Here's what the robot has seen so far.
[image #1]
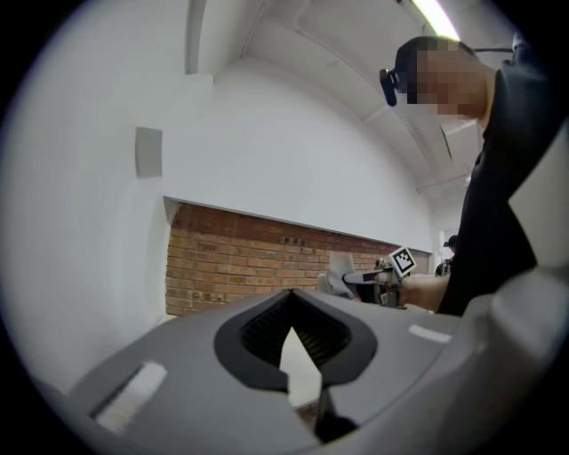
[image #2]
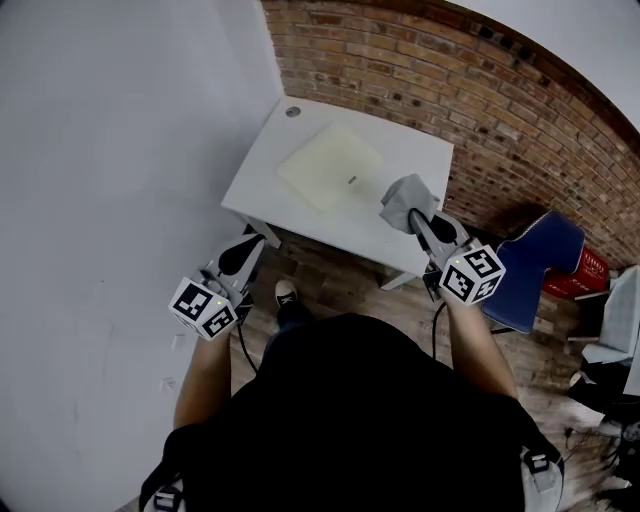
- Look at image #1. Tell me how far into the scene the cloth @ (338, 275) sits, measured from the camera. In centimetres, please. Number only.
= 32.9
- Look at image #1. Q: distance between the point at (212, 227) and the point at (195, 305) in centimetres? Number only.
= 47.9
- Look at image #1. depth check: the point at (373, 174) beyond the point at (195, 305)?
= yes
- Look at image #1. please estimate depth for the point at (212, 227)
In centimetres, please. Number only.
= 74.1
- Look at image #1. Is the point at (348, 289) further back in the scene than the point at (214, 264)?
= no
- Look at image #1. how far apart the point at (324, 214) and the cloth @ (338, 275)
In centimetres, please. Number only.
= 62.2
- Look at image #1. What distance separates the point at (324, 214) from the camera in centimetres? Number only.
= 89.9
